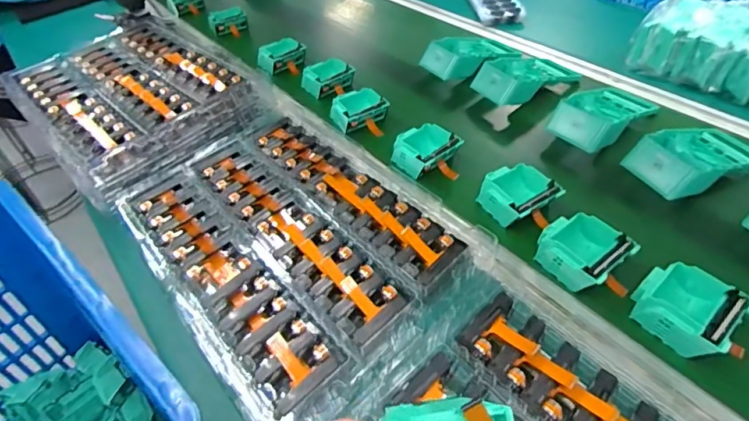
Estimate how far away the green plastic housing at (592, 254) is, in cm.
47.8
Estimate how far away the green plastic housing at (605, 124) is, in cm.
67.1
